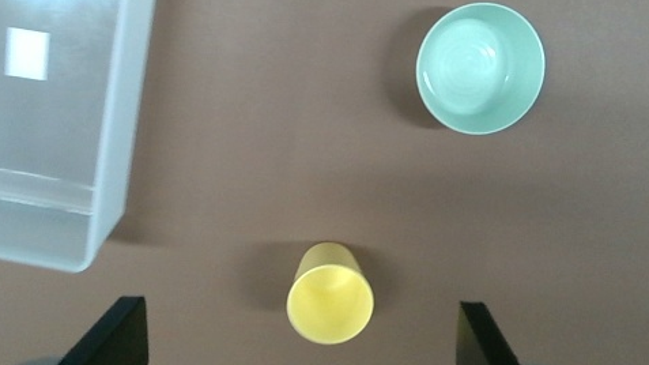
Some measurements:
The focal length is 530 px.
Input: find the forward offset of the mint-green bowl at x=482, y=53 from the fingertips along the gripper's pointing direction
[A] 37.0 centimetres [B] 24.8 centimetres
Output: A
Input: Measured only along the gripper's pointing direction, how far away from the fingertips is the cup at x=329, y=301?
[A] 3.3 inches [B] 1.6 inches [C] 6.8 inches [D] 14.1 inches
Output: D
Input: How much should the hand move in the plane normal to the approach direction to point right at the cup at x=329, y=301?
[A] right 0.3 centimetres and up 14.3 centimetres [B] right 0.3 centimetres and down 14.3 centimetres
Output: B
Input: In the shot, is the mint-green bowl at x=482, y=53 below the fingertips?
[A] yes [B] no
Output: B
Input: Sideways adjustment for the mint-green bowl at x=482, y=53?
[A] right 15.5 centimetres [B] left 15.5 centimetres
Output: A
